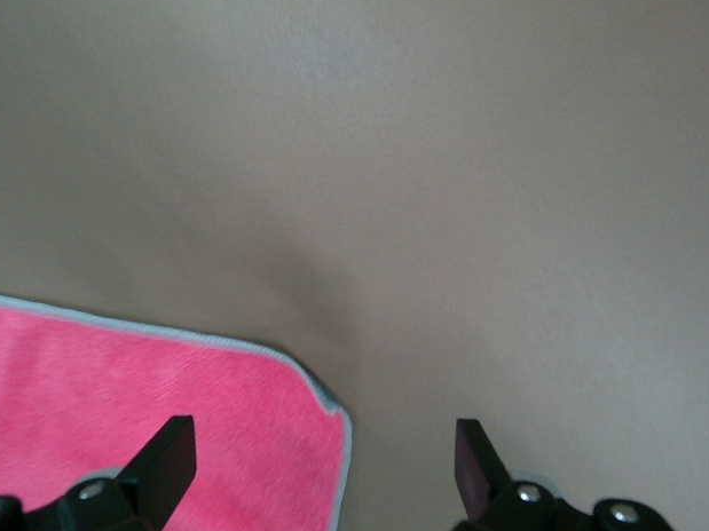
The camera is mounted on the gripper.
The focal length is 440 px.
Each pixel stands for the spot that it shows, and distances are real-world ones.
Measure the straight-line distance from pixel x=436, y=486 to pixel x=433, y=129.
It's about 183 mm.
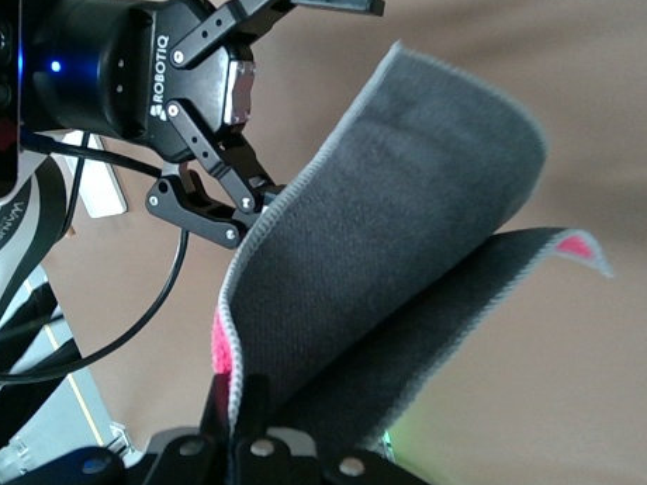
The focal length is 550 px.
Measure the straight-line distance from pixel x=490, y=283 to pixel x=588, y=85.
It's about 314 mm.
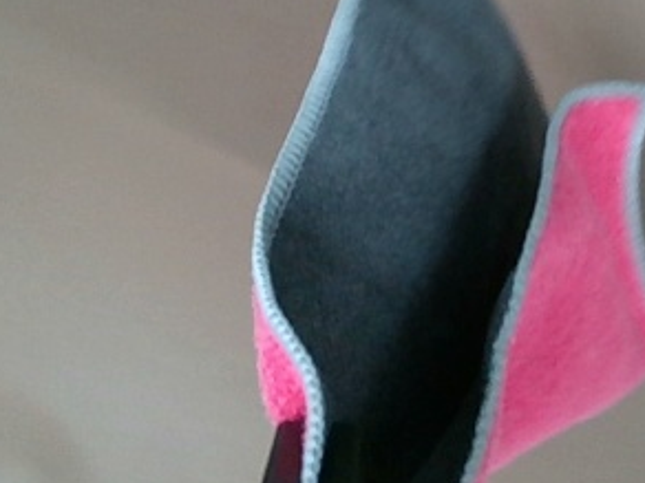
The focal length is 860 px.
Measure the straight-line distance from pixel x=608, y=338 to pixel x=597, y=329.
It's about 5 mm.
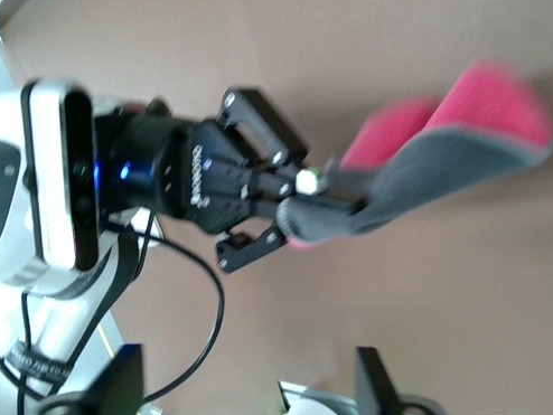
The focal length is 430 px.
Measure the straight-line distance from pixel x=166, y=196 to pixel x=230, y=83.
It's about 424 mm.
